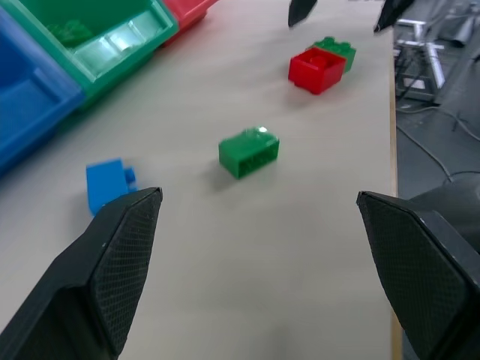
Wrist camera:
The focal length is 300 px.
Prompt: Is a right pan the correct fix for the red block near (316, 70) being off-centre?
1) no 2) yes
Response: 2

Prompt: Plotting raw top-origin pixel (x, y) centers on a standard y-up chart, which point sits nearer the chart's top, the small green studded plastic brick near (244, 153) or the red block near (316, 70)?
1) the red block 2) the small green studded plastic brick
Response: 2

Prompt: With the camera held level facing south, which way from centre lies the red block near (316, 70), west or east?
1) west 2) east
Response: 1

